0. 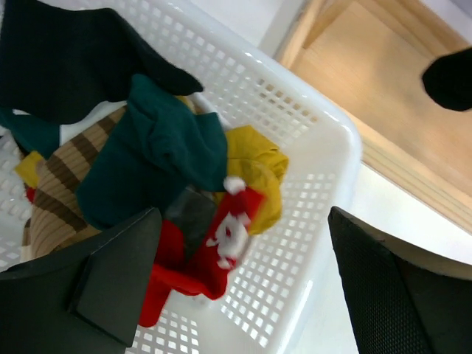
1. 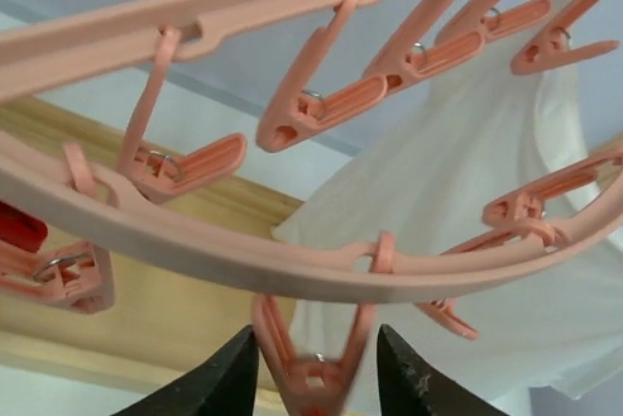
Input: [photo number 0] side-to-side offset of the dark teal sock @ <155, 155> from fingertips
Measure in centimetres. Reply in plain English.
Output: Measured left/right from the fingertips, the dark teal sock @ <155, 155> sits 7.1 centimeters to the left.
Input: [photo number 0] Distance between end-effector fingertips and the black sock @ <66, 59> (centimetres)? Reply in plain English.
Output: Measured from the fingertips, the black sock @ <66, 59> is 19.5 centimeters away.
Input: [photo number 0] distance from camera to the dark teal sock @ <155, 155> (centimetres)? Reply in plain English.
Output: The camera's distance to the dark teal sock @ <155, 155> comes out to 23.4 centimeters.
